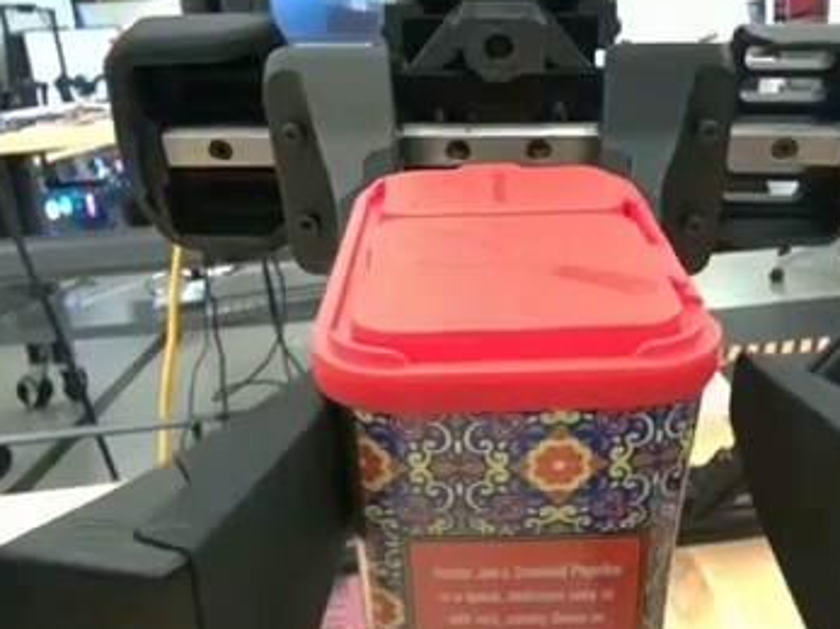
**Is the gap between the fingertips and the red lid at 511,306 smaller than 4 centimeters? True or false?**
True.

